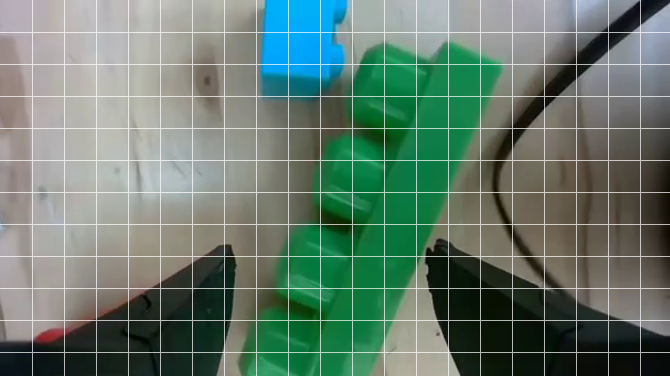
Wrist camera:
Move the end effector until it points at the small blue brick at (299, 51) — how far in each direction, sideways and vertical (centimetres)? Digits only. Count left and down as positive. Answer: 1.1, -5.9
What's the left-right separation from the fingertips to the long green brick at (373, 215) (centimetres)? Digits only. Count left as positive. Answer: -1.0
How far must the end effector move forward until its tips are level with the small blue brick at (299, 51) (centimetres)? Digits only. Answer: 1.3
